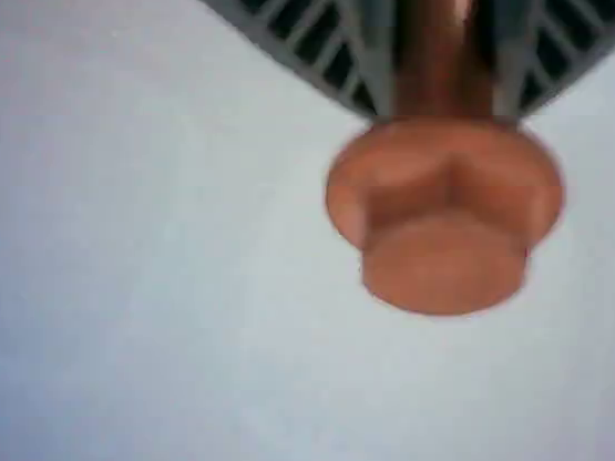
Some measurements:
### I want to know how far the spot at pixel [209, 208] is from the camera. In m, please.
0.184 meters.

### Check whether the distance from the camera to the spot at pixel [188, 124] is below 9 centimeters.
No.

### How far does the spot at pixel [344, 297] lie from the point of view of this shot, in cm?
19.7 centimeters.

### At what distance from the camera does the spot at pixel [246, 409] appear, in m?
0.215 meters.

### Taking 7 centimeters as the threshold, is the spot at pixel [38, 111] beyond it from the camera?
Yes.

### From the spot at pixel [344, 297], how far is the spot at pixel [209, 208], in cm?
6.2 centimeters.

